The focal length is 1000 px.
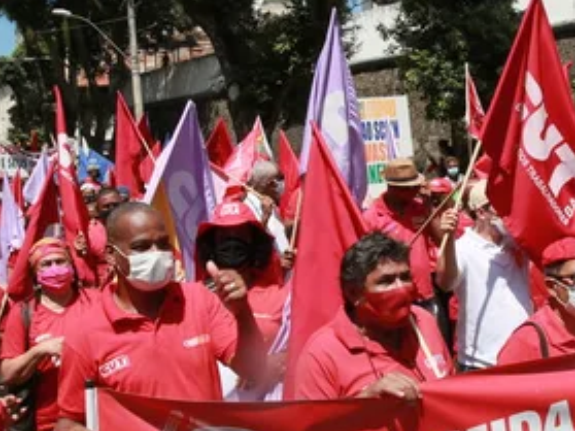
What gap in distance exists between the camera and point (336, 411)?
3094mm

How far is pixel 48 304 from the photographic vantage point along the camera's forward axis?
16.5 ft

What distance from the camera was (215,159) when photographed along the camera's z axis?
10.2 metres

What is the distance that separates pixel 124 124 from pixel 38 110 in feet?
144

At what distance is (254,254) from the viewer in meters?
4.33

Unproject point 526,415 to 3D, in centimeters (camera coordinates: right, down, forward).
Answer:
(81, 68, 333)

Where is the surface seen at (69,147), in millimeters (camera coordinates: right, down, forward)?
(-1654, -522, 7843)

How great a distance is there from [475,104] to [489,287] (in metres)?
5.18

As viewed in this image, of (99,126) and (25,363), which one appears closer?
(25,363)

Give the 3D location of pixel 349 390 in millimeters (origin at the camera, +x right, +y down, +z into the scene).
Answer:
(200, 564, 3216)

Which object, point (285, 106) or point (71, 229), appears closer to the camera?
point (71, 229)

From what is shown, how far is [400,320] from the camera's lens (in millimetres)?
3346

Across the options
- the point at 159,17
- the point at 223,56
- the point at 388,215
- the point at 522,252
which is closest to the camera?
the point at 522,252

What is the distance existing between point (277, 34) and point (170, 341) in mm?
21162

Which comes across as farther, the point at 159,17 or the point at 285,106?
the point at 159,17

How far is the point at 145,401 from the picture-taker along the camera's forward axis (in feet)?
9.90

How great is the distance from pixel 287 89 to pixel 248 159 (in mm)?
14449

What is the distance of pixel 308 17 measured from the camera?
77.1 feet

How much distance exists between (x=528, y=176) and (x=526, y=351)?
3.60 feet

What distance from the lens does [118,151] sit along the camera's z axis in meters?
8.85

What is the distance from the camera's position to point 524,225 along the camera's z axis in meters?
4.47

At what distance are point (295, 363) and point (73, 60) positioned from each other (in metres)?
37.2

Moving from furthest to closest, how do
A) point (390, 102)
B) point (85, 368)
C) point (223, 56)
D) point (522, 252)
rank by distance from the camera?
point (223, 56) → point (390, 102) → point (522, 252) → point (85, 368)
